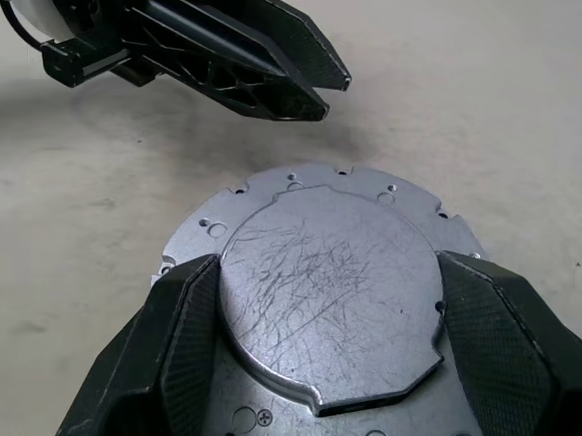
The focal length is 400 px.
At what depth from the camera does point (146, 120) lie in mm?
203

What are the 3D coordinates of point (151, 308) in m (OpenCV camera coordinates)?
(-0.026, 0.017, 0.072)

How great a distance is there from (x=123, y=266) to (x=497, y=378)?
123 millimetres

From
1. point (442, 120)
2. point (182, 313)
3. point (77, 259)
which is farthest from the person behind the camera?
point (442, 120)

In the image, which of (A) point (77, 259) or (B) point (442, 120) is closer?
(A) point (77, 259)

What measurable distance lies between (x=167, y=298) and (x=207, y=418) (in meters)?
0.026

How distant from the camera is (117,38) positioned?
5.14 inches

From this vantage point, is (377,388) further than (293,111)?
No

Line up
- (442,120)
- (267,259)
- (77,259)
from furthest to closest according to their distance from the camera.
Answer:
(442,120)
(77,259)
(267,259)

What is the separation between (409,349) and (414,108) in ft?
0.507

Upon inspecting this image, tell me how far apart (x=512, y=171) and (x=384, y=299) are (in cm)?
12.0

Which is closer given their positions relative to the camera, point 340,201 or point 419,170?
point 340,201

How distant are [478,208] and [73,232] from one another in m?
0.163

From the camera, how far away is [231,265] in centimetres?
9.9

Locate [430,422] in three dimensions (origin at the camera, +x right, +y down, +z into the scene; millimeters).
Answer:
(27, 40, 76)

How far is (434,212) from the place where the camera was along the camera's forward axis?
0.115m

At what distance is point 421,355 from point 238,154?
13.1 centimetres

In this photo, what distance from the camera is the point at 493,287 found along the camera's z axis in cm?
7.5

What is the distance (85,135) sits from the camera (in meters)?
0.196

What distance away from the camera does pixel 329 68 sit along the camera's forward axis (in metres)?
0.147

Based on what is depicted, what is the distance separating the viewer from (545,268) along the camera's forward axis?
142 mm

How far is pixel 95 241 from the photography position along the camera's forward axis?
151 mm

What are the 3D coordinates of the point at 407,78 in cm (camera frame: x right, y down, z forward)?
(6.6, -7.9, 22.4)
